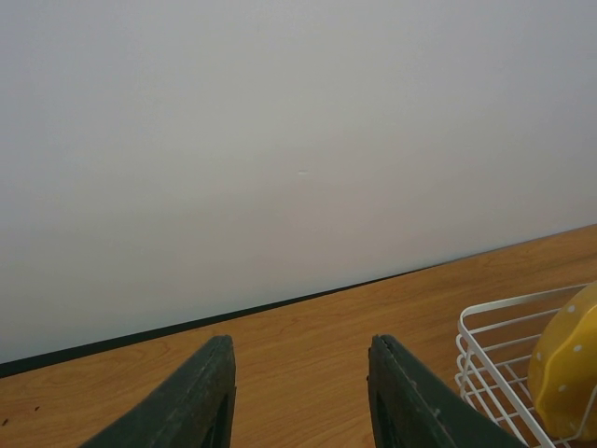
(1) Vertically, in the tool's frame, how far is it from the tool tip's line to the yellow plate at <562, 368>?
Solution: down by 15.7 cm
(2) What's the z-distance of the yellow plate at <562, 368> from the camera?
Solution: about 29.3 cm
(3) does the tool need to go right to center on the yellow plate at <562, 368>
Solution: yes
